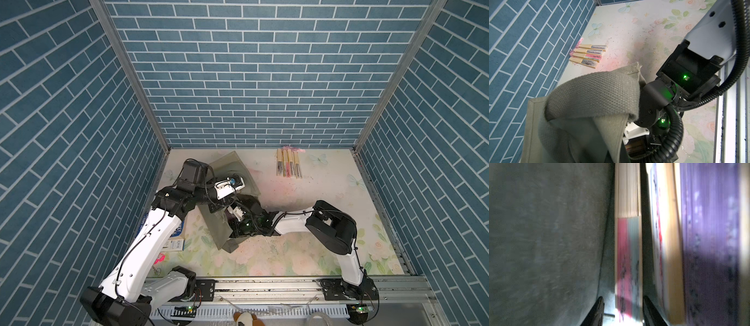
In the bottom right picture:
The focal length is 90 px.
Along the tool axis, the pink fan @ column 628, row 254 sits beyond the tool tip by 0.6in.
